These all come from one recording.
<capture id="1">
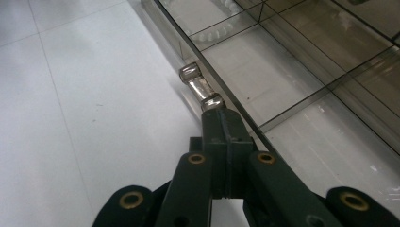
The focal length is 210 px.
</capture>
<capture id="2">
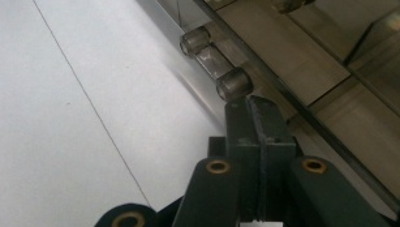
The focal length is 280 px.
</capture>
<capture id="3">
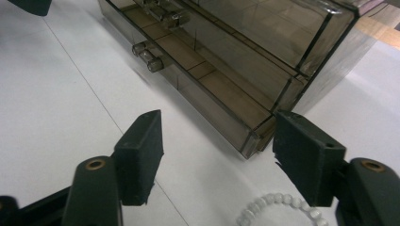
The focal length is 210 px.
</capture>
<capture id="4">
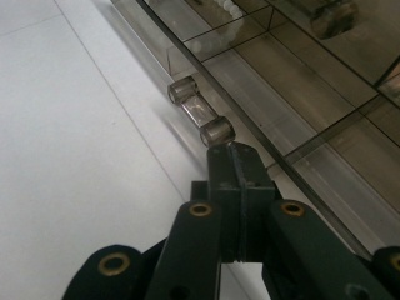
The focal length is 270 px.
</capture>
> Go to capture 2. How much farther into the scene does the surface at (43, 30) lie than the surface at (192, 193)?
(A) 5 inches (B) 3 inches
(B)
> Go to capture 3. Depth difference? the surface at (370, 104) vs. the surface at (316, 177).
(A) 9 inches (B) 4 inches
(B)
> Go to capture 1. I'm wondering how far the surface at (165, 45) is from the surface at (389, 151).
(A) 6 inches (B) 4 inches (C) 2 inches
(A)
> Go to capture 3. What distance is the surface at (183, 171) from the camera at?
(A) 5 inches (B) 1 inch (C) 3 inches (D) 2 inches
(A)
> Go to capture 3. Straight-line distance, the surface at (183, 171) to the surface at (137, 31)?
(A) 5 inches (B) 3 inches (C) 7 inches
(A)
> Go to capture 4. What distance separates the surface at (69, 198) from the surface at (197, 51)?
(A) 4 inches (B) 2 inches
(A)
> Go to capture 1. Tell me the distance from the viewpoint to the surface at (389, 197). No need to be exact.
4 inches.
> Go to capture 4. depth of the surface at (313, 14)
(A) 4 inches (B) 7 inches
(A)
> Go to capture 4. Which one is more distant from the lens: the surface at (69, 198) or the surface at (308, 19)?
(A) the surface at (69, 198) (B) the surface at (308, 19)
(A)
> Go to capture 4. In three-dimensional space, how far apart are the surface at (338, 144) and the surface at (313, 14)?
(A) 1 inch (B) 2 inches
(B)
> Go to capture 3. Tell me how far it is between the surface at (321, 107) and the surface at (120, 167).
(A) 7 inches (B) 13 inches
(A)
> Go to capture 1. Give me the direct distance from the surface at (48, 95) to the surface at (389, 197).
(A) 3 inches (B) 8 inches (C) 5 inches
(B)
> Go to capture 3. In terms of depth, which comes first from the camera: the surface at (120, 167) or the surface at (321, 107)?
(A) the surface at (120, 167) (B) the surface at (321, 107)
(A)
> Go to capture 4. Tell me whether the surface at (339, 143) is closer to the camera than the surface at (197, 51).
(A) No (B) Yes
(B)
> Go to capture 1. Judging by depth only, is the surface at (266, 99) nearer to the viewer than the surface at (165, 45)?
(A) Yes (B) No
(A)
